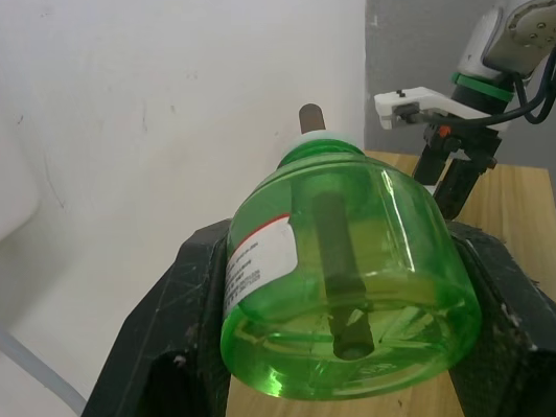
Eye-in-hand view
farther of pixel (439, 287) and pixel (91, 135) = pixel (91, 135)
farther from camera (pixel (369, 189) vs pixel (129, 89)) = pixel (129, 89)
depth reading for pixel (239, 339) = 6.7 cm
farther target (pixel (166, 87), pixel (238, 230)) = pixel (166, 87)
